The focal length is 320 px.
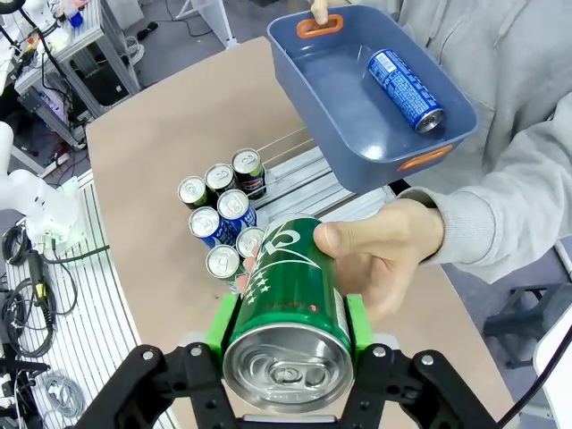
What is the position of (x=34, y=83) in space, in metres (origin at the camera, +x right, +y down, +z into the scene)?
(-1.381, -0.768, 1.257)

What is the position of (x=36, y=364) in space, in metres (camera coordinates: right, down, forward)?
(-0.656, 0.373, 0.602)

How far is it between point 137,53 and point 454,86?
8.228 feet

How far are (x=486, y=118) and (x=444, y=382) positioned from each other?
0.46m

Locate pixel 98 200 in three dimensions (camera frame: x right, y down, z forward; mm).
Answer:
(-458, -54, 699)

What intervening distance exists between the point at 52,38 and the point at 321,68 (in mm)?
1571

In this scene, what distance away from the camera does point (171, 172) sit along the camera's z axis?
0.71 m

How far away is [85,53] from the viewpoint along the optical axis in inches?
66.08

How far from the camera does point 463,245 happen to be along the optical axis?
249 mm

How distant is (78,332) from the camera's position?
2.373 ft

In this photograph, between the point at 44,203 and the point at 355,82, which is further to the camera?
the point at 44,203

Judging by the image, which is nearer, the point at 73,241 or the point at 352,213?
the point at 352,213

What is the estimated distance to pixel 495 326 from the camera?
122.2 centimetres

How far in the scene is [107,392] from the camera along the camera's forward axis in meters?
0.08

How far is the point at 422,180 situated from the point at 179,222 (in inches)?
20.15

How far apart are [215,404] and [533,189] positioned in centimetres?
37.6

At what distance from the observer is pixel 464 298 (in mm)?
1396

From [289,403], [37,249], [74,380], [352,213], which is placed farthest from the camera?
[37,249]

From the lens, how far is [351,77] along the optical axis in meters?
0.46

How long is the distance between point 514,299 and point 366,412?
1.70 meters

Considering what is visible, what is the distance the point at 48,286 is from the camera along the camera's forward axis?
2.520 feet

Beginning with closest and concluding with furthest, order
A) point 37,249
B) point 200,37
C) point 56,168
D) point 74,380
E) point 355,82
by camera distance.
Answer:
point 355,82 < point 74,380 < point 37,249 < point 56,168 < point 200,37

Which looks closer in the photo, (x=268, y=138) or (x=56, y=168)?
(x=268, y=138)
